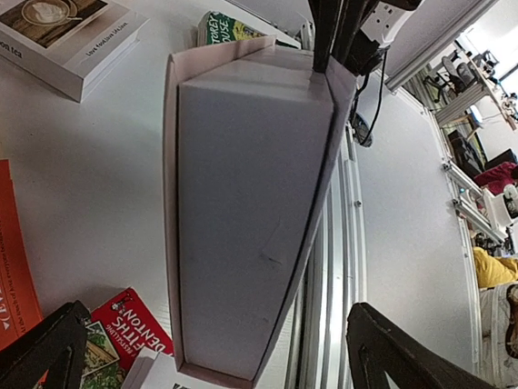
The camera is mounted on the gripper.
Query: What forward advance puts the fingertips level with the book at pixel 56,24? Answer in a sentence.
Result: Ignoring sideways offset, the book at pixel 56,24 is ahead of the fingertips along the gripper's axis by 30.8 centimeters.
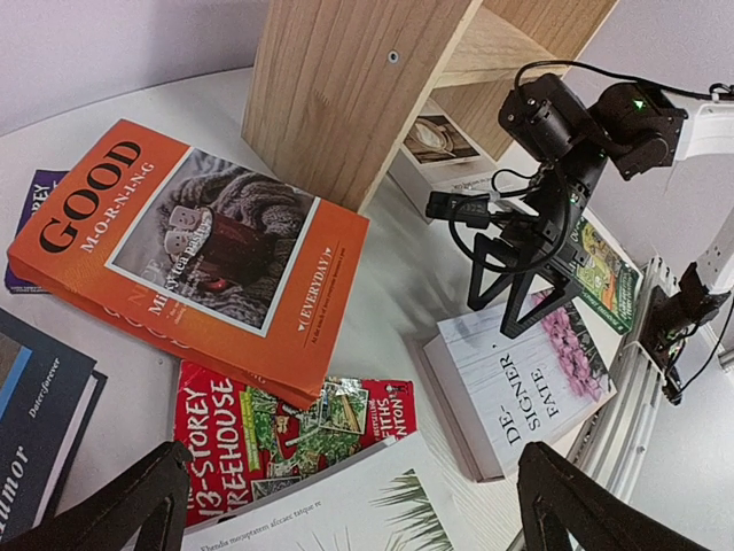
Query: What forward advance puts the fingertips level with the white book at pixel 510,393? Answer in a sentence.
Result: Ignoring sideways offset, the white book at pixel 510,393 is ahead of the fingertips along the gripper's axis by 19.2 centimeters.
